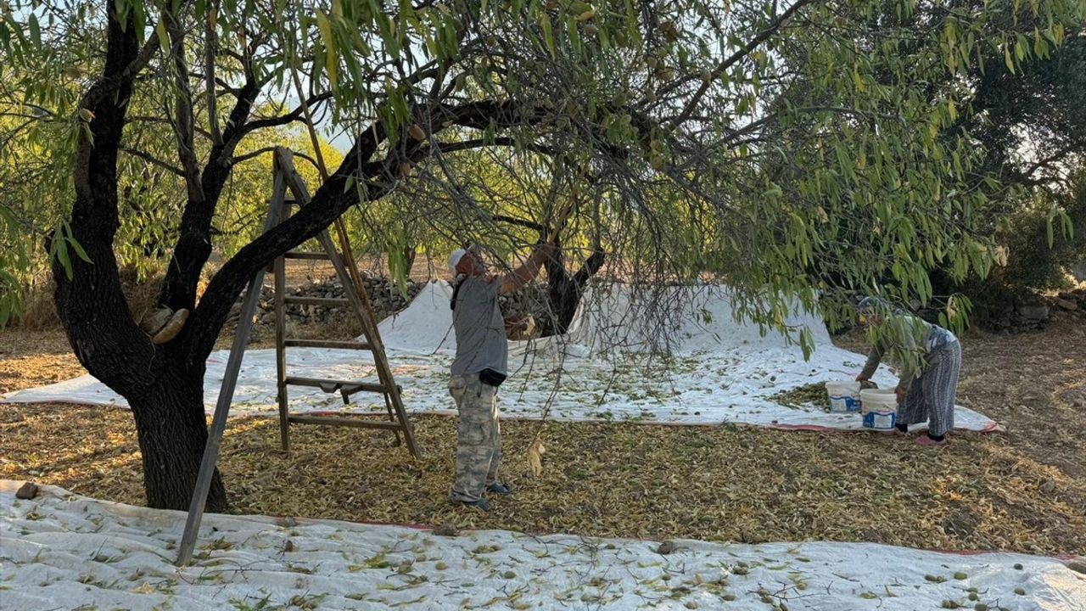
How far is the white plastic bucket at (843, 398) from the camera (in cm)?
579.3
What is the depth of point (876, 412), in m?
5.24
